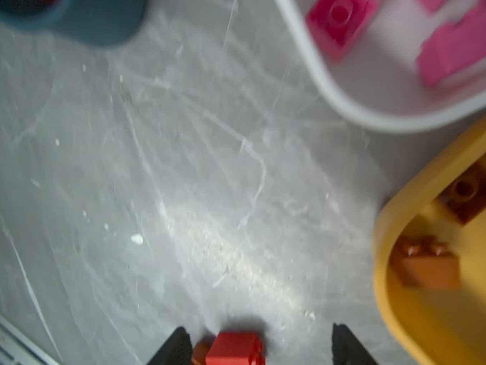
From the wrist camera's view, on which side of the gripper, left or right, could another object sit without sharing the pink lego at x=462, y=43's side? Left.
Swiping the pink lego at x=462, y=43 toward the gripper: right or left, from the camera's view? Left.
